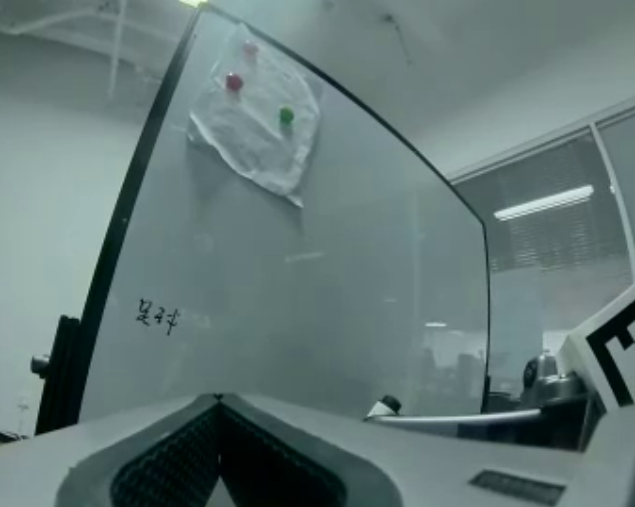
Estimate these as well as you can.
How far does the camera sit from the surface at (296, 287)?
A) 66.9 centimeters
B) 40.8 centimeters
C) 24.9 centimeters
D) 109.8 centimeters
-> B)
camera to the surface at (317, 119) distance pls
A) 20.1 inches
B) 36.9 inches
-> A)
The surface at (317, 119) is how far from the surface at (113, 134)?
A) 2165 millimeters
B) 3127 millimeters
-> A)
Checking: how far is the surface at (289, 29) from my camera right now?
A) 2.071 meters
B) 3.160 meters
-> A)
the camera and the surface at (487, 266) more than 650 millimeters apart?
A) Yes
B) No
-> A)
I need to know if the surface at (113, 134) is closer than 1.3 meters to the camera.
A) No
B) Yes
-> A)
